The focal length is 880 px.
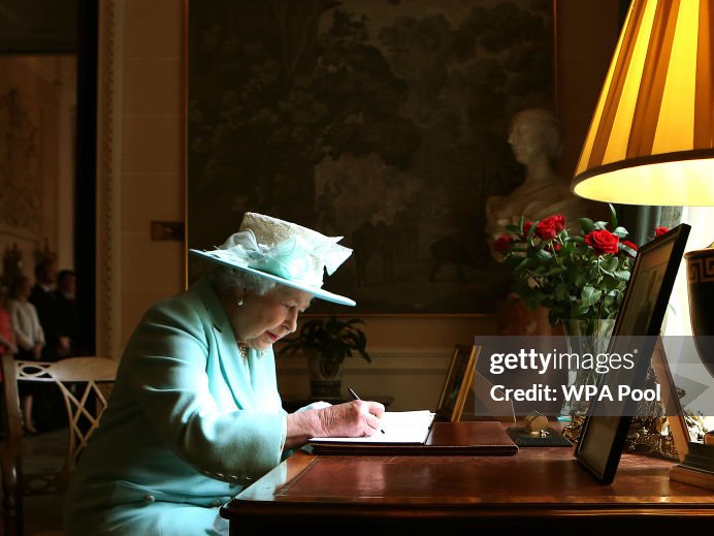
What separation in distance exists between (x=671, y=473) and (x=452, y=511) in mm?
386

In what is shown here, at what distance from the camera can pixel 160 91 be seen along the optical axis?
4710 mm

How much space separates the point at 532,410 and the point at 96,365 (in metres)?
1.57

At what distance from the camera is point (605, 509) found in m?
1.13

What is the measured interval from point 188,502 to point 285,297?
0.51 meters

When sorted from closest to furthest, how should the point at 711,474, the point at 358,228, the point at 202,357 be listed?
the point at 711,474
the point at 202,357
the point at 358,228

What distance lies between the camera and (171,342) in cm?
190

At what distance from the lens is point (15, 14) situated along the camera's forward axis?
17.6 feet

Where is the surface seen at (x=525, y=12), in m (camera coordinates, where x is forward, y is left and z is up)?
(4.53, -0.87, 1.32)

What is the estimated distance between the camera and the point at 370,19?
4.58 metres

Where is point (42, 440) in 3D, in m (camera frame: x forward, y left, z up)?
(9.27, 3.27, -1.79)

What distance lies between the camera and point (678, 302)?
3429 millimetres

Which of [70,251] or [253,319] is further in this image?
[70,251]

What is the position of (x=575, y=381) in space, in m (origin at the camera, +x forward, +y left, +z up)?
(2.01, -0.50, -0.26)

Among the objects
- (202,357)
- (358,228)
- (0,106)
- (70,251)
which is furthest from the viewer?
(70,251)

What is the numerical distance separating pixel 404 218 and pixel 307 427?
109 inches

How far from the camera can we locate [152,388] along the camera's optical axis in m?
1.82

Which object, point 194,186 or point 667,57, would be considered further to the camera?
point 194,186

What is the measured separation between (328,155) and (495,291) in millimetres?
1110

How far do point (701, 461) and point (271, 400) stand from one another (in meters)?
1.32

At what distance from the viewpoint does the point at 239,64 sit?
4.63m

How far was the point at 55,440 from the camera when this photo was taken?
9.29 meters
